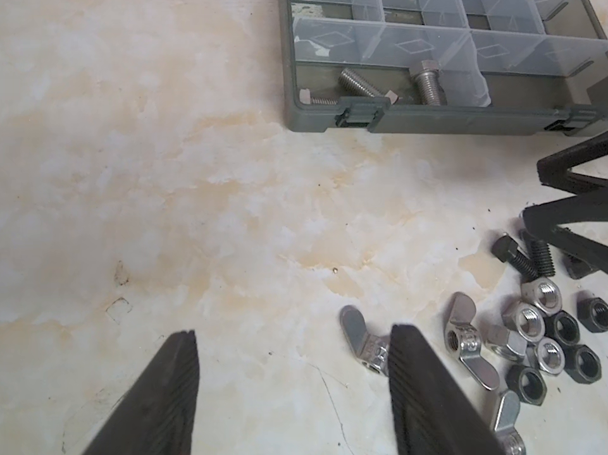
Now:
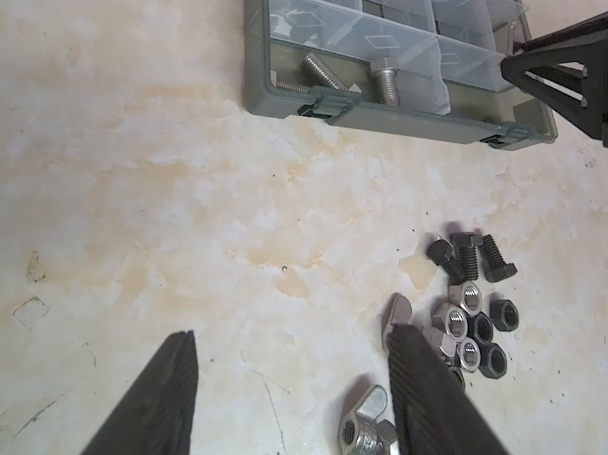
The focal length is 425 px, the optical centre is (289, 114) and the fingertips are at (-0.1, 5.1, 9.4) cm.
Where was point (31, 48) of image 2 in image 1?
[110, 102]
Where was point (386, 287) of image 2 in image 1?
[446, 286]
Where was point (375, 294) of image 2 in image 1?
[434, 293]
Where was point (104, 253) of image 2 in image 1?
[173, 260]
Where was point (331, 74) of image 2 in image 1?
[367, 85]
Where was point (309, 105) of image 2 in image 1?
[341, 116]
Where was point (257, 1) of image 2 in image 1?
[285, 33]
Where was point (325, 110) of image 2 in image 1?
[357, 118]
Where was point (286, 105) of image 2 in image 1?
[321, 119]
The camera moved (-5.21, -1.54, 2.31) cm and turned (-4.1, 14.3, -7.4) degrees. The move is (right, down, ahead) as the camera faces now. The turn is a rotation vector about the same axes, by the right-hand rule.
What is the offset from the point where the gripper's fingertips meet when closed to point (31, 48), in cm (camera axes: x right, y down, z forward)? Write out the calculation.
Same point in image 1: (110, 102)
Lens distortion: small
Without the rotation = (110, 102) rotated by (4.1, -14.3, 7.4) degrees = (-29, 33)
Parallax in x = -29 - 31 = -60 px
Pixels from centre = -29 - 289 = -318 px
Depth = (focal length × move right - pixels from centre × move ahead) / parallax = (425 × (-5.21) - (-318) × 2.31) / (-60) = (-2214.25 - (-734.58)) / (-60) = -1479.67 / (-60) = 24.7 cm
Right of the camera ≈ -15.0 cm
Down from the camera ≈ -3.6 cm
From the fingertips = (right, down, depth) - fingertips = (-15.0, -3.6, 24.7) - (-0.1, 5.1, 9.4) = (-14.9, -8.7, 15.3) cm
Between the fingers? no
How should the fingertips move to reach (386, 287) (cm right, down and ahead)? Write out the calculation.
Same point in image 1: (446, 286)
Lens distortion: small
Without the rotation = (446, 286) rotated by (4.1, -14.3, 7.4) degrees = (312, 255)
Parallax in x = 312 - 386 = -74 px
Pixels from centre = 312 - 289 = 23 px
Depth = (focal length × move right - pixels from centre × move ahead) / parallax = (425 × (-5.21) - 23 × 2.31) / (-74) = (-2214.25 - 53.13) / (-74) = -2267.38 / (-74) = 30.6 cm
Right of the camera ≈ 7.0 cm
Down from the camera ≈ 11.6 cm
From the fingertips = (right, down, depth) - fingertips = (7.0, 11.6, 30.6) - (-0.1, 5.1, 9.4) = (7.1, 6.5, 21.2) cm
Between the fingers? no
